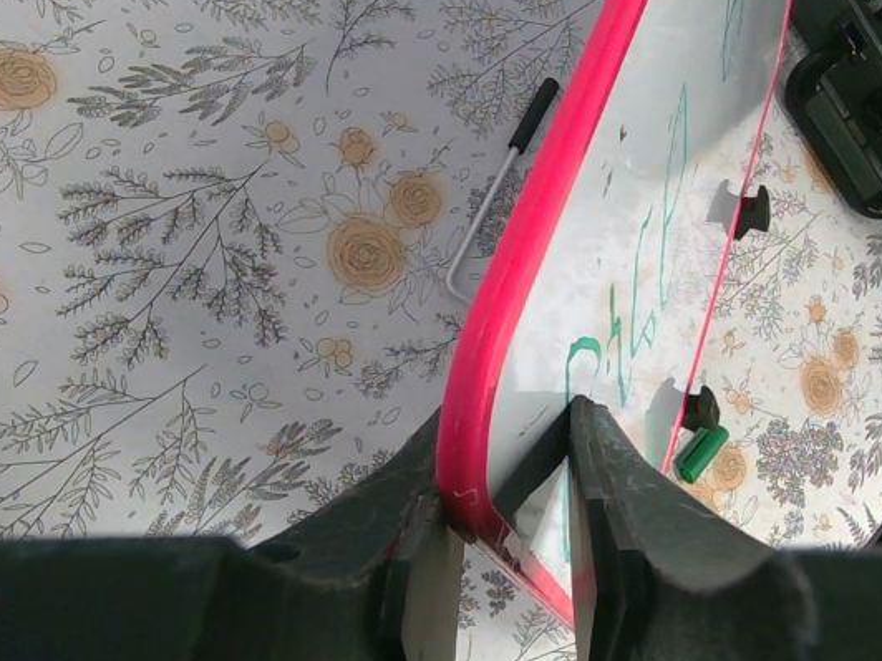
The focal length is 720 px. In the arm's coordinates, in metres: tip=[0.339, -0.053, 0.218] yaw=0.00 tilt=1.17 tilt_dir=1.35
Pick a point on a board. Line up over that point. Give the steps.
Board: at (592, 302)
Going straight down, the gripper lands at: (525, 420)
Gap right in the image ≈ 0.007 m
Gap up in the image ≈ 0.023 m
Image right, in the arm's axes = (cos(yaw), sin(yaw)) = (cos(0.00), sin(0.00)) = (1.000, 0.000)
Image up, in the arm's axes = (-sin(yaw), cos(yaw)) = (0.000, 1.000)
Move = gap right × image right + gap up × image up = 0.007 × (1.000, 0.000) + 0.023 × (0.000, 1.000) = (0.007, 0.023) m
Goal = tip + move = (0.339, -0.053) + (0.007, 0.023) = (0.346, -0.030) m
Length of the move = √(0.007² + 0.023²) = 0.024 m
Lined up to begin with (within 0.02 m)? 0.024 ≥ 0.02, so no
